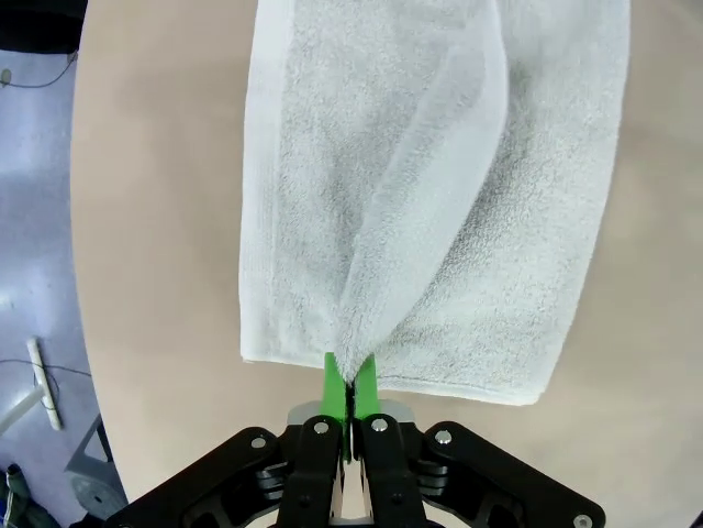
From where the picture was taken, pixel [519, 438] is about 22.3cm away.
From the viewpoint of this photo, pixel [459, 356] is 20.8cm away.
Pixel [34, 364] has a depth from the camera of 135.7cm.
The depth of pixel [420, 468] is 9.6cm.
The scene depth at pixel [454, 96] is 16.3cm.
Along the optical axis, pixel [196, 421] is offset behind pixel [428, 343] by 3.5cm.
In the real scene, pixel [428, 343] and pixel [34, 364] are separated by 189.8cm, point to point.
